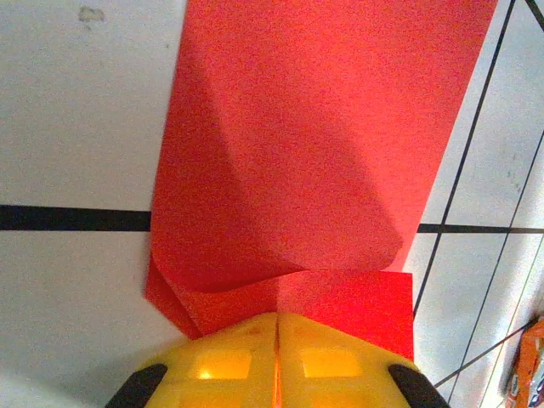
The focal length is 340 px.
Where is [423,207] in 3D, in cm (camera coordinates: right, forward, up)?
(5.9, 12.8, -0.1)

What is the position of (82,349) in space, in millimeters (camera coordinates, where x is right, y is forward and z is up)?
(-35, 62, -27)

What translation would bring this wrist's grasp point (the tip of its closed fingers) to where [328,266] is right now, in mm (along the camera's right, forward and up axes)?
(16, 6, 16)

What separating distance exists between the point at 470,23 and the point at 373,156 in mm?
62

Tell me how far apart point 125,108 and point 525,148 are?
0.699ft

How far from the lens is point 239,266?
7.9 cm

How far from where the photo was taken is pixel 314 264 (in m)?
0.096

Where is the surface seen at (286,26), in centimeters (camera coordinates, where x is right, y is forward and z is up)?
(0.3, 7.0, 3.7)

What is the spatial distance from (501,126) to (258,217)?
0.141 metres

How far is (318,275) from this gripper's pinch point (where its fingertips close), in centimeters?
1.9

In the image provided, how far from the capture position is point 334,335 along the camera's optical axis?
0.076 meters

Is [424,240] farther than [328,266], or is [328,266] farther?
[424,240]

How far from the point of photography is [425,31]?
100 millimetres

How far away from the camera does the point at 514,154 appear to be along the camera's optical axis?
178 millimetres

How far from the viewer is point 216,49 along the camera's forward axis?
6.2cm

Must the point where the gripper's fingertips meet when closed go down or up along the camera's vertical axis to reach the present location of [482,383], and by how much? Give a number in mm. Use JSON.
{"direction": "down", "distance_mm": 117}

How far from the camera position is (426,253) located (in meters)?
0.143

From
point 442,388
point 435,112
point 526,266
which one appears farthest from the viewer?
point 526,266

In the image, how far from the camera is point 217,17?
61mm

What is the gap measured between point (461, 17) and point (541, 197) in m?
0.194

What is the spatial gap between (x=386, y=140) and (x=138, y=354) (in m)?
0.087

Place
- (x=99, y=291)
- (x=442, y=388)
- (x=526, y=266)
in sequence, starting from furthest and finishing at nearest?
(x=526, y=266), (x=442, y=388), (x=99, y=291)

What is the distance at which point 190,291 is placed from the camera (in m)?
0.073

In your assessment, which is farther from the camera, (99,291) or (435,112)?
(435,112)

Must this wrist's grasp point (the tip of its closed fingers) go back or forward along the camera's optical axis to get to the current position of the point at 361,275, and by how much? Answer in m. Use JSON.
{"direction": "forward", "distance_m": 0.018}

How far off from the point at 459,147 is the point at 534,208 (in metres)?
0.148

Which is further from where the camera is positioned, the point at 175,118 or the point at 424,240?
the point at 424,240
